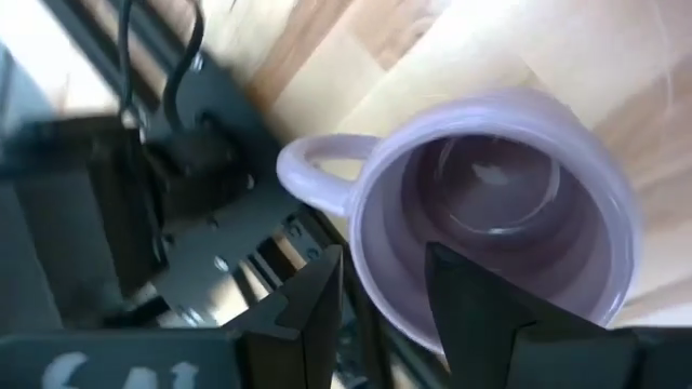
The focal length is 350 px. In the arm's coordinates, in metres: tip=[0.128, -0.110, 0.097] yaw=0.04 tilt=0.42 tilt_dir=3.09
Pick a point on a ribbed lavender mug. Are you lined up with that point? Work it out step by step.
Ribbed lavender mug: at (493, 179)
Where the gripper would land: (438, 185)
Error right in the picture ≈ 0.027 m
Error up in the picture ≈ 0.005 m
Picture right, in the arm's axes = (cos(yaw), sin(yaw)) = (cos(0.04), sin(0.04)) = (0.999, 0.040)
Picture up, in the arm's axes = (-sin(yaw), cos(yaw)) = (-0.040, 0.999)
Move = error right · picture right + error up · picture up = 0.027 · (0.999, 0.040) + 0.005 · (-0.040, 0.999) = (0.027, 0.006) m
Target = tip + move = (0.128, -0.110) + (0.027, 0.006) = (0.155, -0.104) m
Length of the move = √(0.027² + 0.006²) = 0.028 m
Lined up (within 0.02 m)? 0.028 ≥ 0.02, so no
